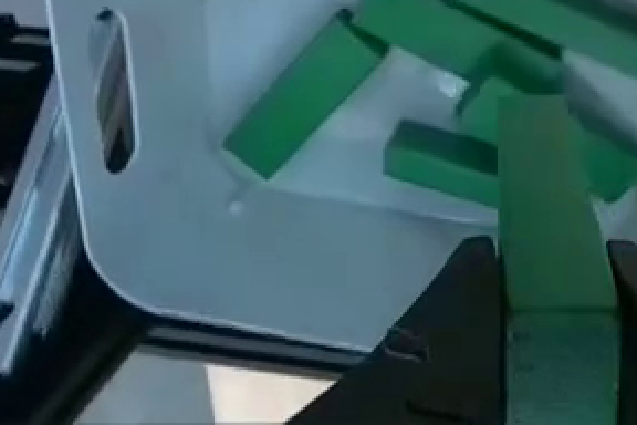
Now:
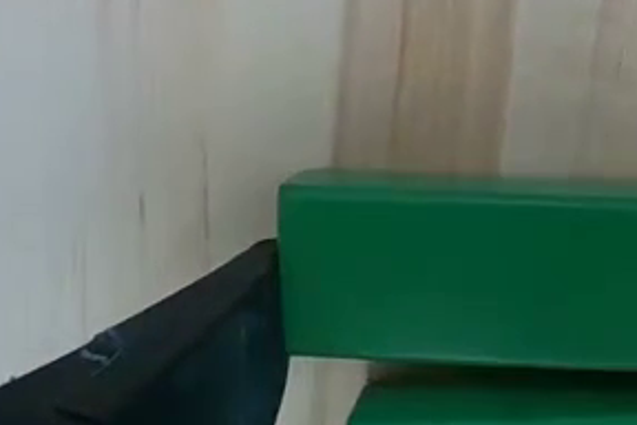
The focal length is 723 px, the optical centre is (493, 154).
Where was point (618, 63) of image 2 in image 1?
out of view
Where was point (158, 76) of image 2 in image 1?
out of view
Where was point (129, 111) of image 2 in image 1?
out of view
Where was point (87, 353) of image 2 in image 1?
on the gripper
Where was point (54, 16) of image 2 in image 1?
out of view
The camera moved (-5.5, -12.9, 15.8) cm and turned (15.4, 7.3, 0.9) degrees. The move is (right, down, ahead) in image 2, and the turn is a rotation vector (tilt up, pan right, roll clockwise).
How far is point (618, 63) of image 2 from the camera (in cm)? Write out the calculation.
Match in image 1: out of view, so can't triangulate
Depth by eye ≈ 8.4 cm
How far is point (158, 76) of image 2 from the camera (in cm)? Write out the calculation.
Match in image 1: out of view, so can't triangulate
Depth by eye ≈ 8.5 cm
